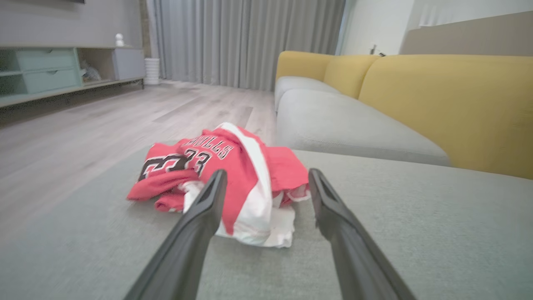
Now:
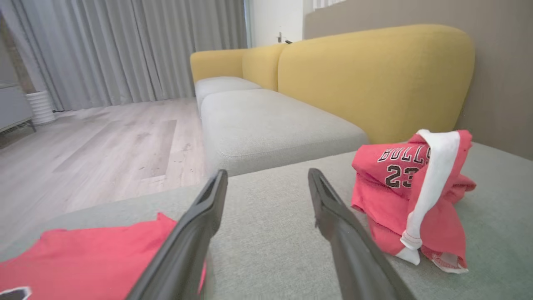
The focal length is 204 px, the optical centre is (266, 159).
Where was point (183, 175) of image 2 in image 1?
hidden
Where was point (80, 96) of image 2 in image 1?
[181, 70]
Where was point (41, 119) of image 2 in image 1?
[150, 80]
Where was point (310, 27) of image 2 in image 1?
[410, 43]
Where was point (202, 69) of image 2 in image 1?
[287, 67]
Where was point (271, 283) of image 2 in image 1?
hidden
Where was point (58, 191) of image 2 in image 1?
[154, 136]
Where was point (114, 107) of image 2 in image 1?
[204, 85]
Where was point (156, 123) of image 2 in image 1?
[235, 106]
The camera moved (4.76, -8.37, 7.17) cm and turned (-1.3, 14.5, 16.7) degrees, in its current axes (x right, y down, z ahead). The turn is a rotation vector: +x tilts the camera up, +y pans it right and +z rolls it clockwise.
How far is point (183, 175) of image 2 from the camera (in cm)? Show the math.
In image 1: hidden, so can't triangulate
Depth ≈ 113.8 cm
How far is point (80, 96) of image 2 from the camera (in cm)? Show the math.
In image 1: (181, 70)
Lens distortion: too large to triangulate
Depth ≈ 286.2 cm
